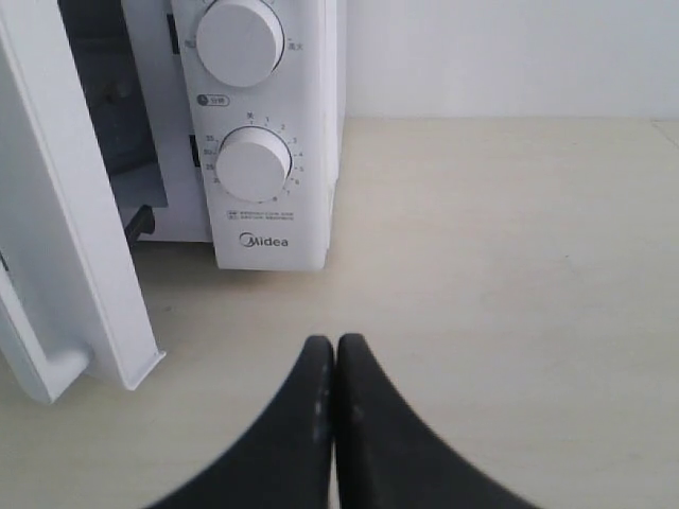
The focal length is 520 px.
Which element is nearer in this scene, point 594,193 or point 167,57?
point 167,57

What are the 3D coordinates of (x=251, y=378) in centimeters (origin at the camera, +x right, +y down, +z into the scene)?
(-5.5, 9.3, 33.3)

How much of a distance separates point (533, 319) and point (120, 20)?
0.339 metres

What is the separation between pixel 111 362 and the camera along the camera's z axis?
0.939 feet

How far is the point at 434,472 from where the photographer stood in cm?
6.7

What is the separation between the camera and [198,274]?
1.370ft

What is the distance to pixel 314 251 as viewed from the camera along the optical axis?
1.258ft

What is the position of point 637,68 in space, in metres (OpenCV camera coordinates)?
(0.349, -0.192, 0.617)

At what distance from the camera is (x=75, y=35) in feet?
1.713

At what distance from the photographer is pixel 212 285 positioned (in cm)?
40.6

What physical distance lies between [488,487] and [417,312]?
321 mm

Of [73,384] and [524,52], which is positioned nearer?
[73,384]

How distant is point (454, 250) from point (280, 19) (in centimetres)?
24.2

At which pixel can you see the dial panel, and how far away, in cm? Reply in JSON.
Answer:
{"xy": [254, 164], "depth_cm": 32.3}

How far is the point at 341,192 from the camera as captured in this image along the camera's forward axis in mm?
521

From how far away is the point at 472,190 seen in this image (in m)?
0.524

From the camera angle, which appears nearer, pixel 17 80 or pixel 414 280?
pixel 17 80

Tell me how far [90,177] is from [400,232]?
0.281 meters
